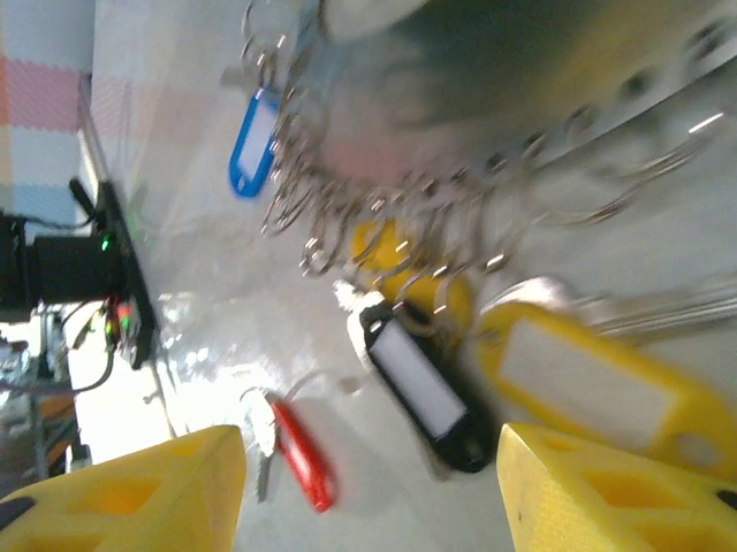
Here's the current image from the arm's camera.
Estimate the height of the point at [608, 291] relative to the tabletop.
approx. 0.0 centimeters

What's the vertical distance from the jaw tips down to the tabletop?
approx. 3.0 centimeters

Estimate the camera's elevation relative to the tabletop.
approx. 8.6 centimeters

